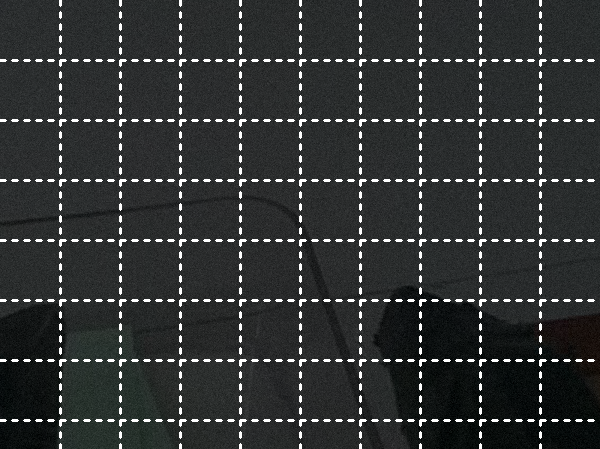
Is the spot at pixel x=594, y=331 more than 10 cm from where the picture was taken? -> Yes
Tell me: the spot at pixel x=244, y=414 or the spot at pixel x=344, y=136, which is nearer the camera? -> Looks like the spot at pixel x=244, y=414.
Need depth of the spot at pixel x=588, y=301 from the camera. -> The camera is 26.6 cm from the spot at pixel x=588, y=301.
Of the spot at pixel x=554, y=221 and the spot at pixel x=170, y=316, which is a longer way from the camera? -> Looks like the spot at pixel x=554, y=221.
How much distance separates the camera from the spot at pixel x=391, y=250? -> Around 27.6 cm.
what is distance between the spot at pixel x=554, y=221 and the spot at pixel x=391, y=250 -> Straight line: 5.8 cm.
